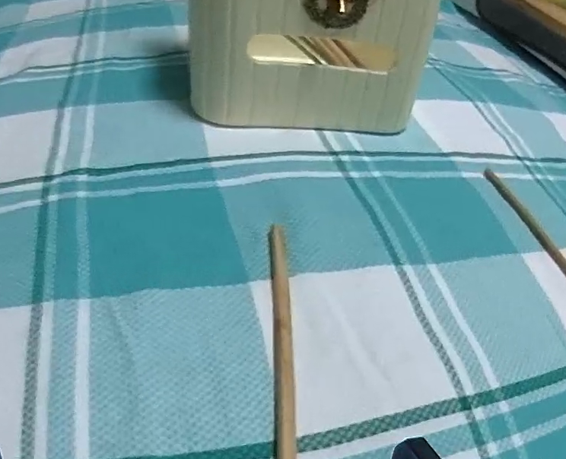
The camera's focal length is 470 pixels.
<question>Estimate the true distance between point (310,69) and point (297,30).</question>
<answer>2.8 cm</answer>
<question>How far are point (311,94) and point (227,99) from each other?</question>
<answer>5.4 cm</answer>
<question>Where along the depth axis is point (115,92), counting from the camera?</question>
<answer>32.7 cm</answer>
